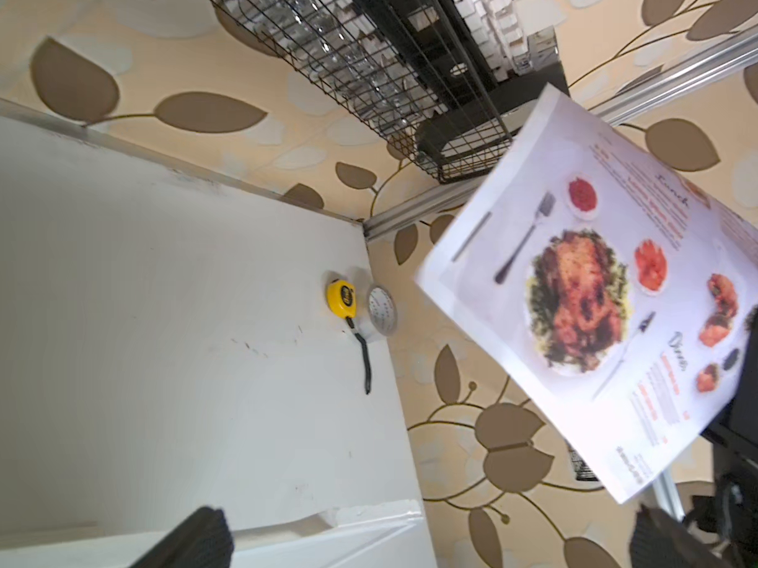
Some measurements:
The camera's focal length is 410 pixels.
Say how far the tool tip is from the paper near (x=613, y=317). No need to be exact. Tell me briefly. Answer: 0.15 meters.
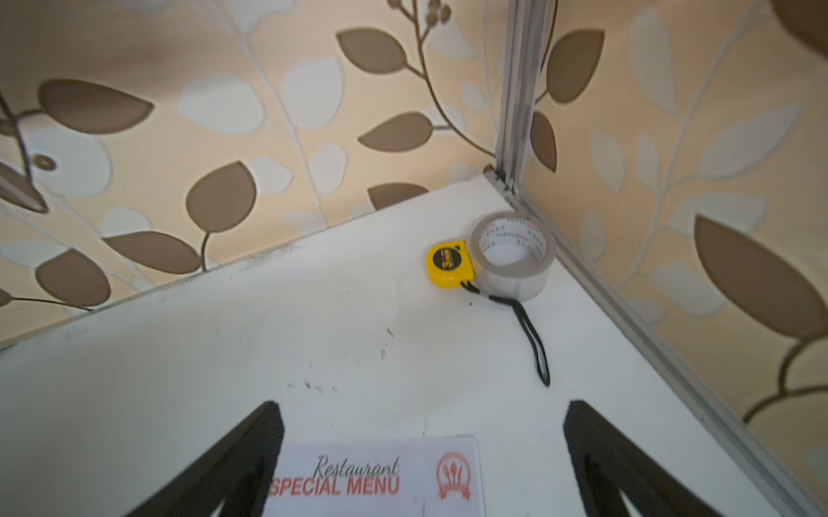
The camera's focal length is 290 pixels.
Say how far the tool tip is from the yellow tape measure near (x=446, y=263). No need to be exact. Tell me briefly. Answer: 0.25 meters.
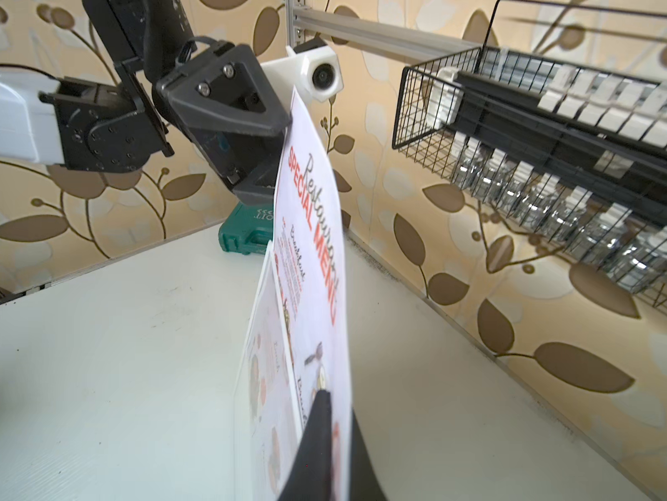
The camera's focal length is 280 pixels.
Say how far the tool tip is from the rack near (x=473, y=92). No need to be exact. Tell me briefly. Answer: 0.26 meters.
